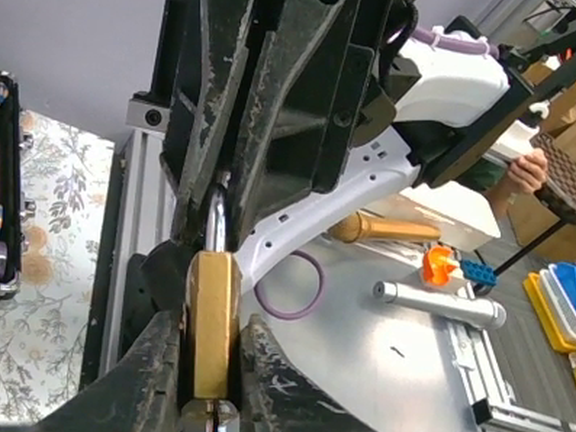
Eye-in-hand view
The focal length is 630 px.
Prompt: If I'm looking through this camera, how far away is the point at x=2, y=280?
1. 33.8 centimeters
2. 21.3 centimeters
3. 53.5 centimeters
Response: 3. 53.5 centimeters

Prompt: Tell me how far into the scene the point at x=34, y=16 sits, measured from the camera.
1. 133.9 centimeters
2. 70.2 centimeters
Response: 2. 70.2 centimeters

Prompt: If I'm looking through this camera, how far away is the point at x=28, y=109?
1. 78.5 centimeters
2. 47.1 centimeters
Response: 1. 78.5 centimeters

